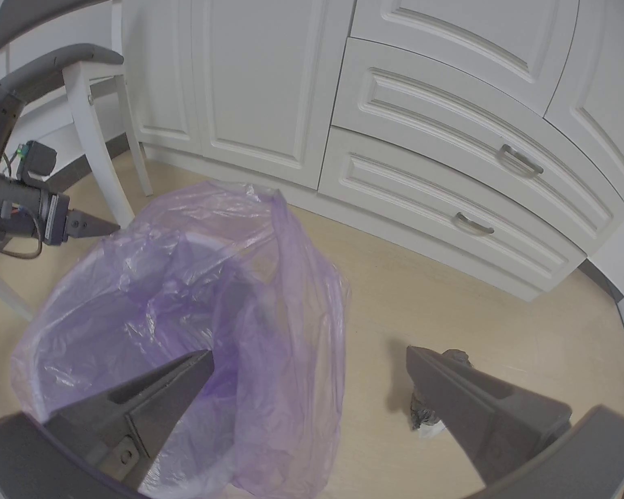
Determine whether pixel column 181, row 136 is located at a distance greater than 900 millimeters from the camera. Answer yes or no.

no

Determine whether pixel column 242, row 164 is located at a distance greater than 1000 millimeters from the camera. Answer yes or no.

no

Determine whether pixel column 379, row 411 is located at a distance greater than 100 millimeters from the camera. Answer yes or no.

yes

Determine whether pixel column 411, row 138 is located at a distance greater than 530 millimeters from the camera. Answer yes or no.

no

